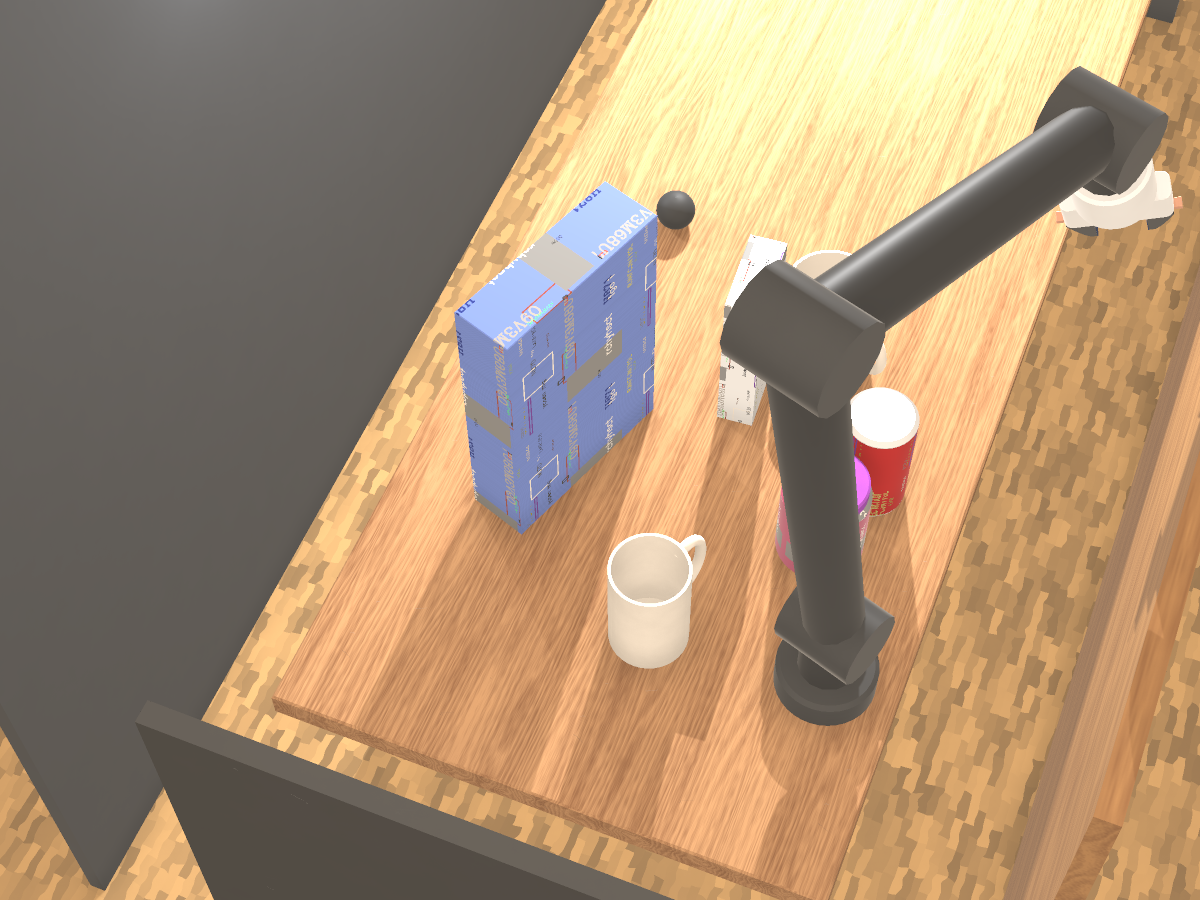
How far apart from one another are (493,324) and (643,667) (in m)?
0.353

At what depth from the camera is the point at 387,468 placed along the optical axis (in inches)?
112.14

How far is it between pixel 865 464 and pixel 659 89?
1.887 feet

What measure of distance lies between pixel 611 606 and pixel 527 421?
0.175 metres

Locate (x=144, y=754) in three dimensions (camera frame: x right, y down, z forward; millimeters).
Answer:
(-552, 369, 2493)

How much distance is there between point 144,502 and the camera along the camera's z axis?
7.431 feet

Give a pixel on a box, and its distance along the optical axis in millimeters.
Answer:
[560,355], 1749 millimeters

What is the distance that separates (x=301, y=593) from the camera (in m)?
2.739

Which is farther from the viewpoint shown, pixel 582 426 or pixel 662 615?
pixel 582 426

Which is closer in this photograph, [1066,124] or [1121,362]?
[1066,124]

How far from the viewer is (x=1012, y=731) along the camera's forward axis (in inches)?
103.08

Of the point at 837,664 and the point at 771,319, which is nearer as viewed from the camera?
the point at 771,319

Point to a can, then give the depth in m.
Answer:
(885, 442), 1.811 m

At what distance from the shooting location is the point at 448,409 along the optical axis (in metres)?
1.983

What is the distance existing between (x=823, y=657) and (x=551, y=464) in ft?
1.052

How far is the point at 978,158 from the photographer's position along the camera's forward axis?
215.5cm

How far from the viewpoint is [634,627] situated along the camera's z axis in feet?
5.802

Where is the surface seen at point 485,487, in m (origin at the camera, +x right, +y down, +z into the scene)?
(-0.105, 0.034, 1.889)

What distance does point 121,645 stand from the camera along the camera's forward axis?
2327 millimetres
